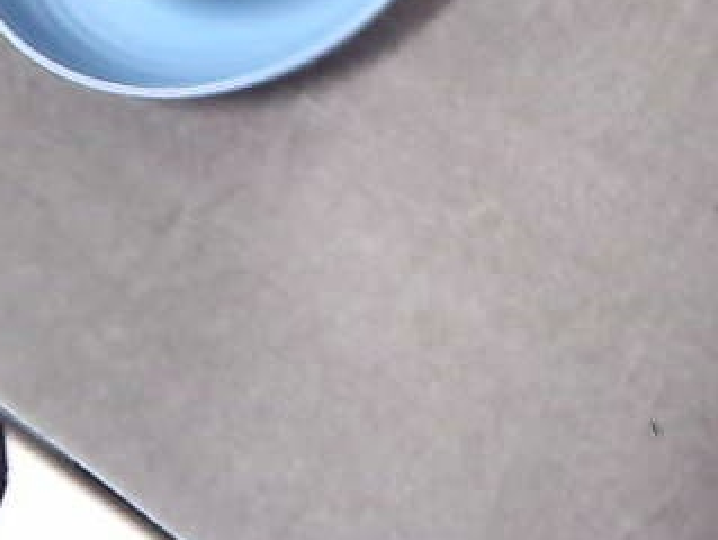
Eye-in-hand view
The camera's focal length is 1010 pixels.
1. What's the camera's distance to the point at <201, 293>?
About 35.2 cm.
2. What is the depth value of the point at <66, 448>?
About 35.0 cm.
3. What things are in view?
A blue bowl or dish sits partly in view on a grey tabletop.
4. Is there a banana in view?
No, there isn't.
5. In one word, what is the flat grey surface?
Table
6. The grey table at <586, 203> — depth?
About 32.8 cm.
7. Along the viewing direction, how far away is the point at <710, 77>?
About 32.9 cm.
